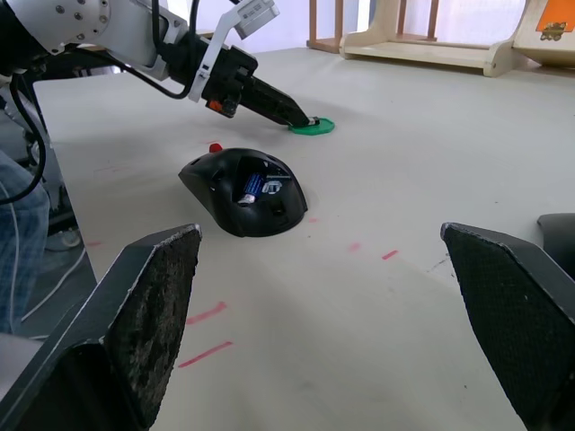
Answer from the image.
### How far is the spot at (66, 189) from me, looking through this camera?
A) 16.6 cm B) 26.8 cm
B) 26.8 cm

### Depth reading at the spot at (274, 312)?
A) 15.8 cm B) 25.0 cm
A) 15.8 cm

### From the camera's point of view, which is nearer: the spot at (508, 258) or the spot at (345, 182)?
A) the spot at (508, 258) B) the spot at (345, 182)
A) the spot at (508, 258)

